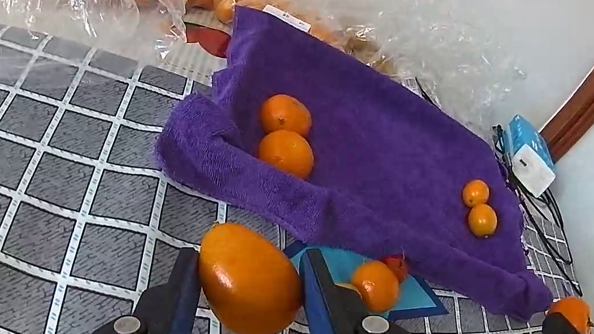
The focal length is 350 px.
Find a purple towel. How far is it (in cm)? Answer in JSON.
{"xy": [393, 162], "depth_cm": 32.5}
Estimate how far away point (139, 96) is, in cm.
25.2
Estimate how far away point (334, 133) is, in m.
0.316
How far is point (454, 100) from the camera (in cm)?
45.2
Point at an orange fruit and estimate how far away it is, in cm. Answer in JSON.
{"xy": [250, 284], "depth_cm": 10.1}
